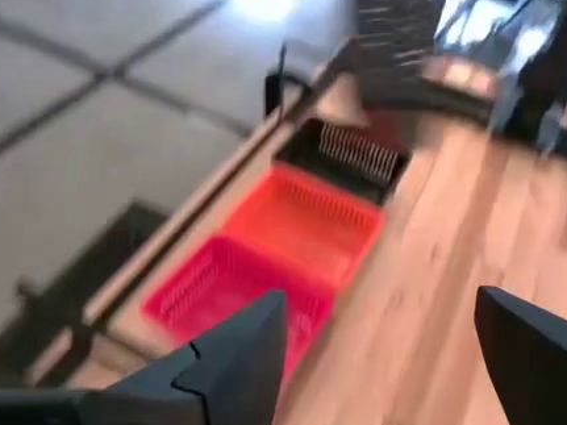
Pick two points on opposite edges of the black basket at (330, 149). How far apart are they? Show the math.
Physical size ≈ 17.7 cm
Edge pixels: (296, 133), (399, 179)
Size in the image = √((399 - 296)² + (179 - 133)²) = 113 px
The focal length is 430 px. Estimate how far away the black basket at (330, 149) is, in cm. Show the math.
Depth = focal length × physical size / size in the image = 430 × 17.7 / 113 = 67.4 cm
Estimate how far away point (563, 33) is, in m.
0.63
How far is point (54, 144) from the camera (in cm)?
181.3
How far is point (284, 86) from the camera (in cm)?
77.6
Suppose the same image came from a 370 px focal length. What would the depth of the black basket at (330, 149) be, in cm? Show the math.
Depth = focal length × physical size / size in the image = 370 × 17.7 / 113 = 58.0 cm
